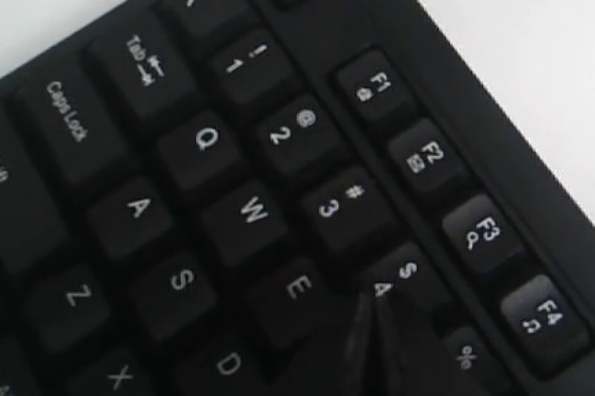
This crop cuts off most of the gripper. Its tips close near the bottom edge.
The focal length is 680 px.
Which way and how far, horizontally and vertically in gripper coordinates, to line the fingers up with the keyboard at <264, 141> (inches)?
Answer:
Left by 0.8in / up by 1.3in.
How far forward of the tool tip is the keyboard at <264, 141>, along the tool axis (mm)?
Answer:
Around 33mm.
